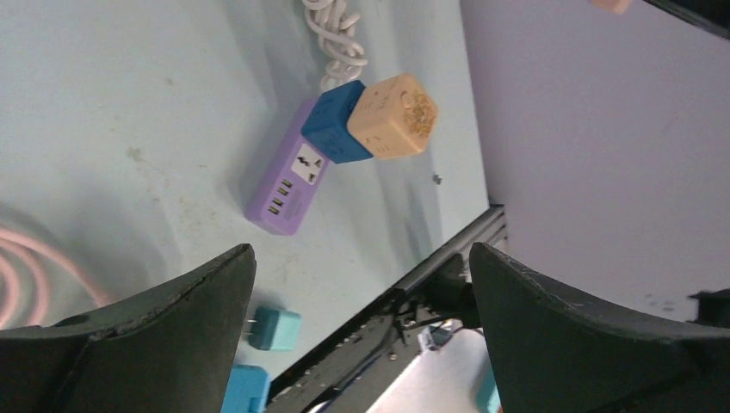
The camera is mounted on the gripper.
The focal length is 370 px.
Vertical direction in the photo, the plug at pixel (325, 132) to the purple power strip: down.
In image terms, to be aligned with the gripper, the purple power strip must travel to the right.
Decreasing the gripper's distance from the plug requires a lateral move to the left.
